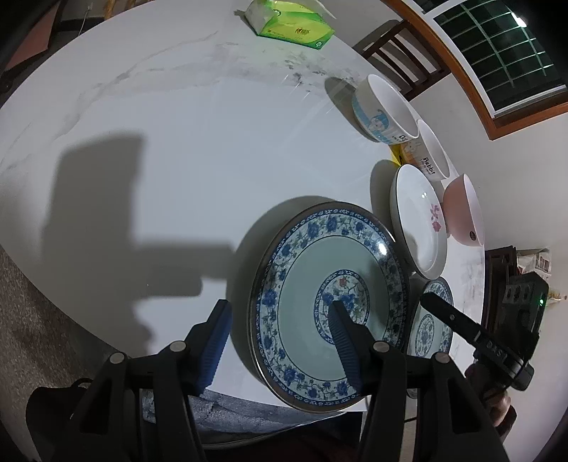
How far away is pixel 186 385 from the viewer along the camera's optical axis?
6.0 centimetres

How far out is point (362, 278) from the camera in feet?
0.701

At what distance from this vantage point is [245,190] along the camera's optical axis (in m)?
0.176

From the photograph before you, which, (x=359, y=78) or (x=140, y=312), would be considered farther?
(x=359, y=78)

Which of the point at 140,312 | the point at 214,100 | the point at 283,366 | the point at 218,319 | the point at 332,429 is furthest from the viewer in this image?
the point at 332,429

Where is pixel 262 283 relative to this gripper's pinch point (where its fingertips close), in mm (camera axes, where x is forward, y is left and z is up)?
(18, 11, 9)

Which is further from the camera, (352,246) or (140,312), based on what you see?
(352,246)

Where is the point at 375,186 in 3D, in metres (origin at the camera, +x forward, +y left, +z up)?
(0.260, -0.127, 0.079)

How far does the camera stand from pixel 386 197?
10.51 inches

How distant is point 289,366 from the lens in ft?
0.516

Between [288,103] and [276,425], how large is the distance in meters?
0.367

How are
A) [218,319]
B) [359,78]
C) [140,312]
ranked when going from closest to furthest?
[218,319]
[140,312]
[359,78]

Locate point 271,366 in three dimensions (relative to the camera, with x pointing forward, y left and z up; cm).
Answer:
(14.4, 0.6, -9.0)

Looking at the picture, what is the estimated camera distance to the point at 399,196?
285 millimetres

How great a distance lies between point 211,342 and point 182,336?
0.073 meters

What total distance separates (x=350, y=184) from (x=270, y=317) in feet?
0.563

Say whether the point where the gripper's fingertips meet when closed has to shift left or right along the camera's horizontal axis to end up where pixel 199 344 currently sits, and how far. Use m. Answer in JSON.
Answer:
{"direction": "left", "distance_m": 0.032}

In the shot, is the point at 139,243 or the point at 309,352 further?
the point at 309,352

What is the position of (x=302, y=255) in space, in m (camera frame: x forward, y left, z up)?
(0.180, -0.019, -0.008)

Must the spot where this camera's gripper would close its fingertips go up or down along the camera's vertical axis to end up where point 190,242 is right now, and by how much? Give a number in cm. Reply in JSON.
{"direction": "up", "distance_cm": 3.7}

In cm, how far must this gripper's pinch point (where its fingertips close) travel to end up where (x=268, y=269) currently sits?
3.0

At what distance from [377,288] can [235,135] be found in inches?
8.45

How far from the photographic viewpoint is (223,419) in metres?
0.159

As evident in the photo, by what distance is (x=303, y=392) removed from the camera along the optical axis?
0.153 metres

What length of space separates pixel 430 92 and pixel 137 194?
1286mm

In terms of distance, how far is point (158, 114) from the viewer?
0.148 m

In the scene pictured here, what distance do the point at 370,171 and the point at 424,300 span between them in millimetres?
176
